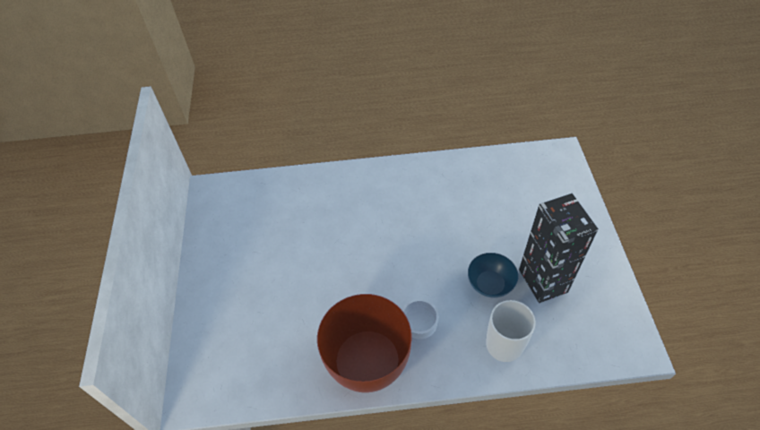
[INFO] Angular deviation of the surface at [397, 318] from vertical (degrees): 6
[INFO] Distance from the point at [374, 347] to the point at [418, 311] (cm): 12
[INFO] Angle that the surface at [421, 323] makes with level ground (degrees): 0
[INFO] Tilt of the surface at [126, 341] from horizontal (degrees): 90
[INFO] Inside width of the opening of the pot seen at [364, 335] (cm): 17
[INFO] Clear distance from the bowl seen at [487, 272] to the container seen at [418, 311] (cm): 9
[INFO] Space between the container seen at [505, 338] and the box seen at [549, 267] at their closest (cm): 8
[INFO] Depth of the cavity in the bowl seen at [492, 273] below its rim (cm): 4
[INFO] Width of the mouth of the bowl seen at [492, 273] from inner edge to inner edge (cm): 10
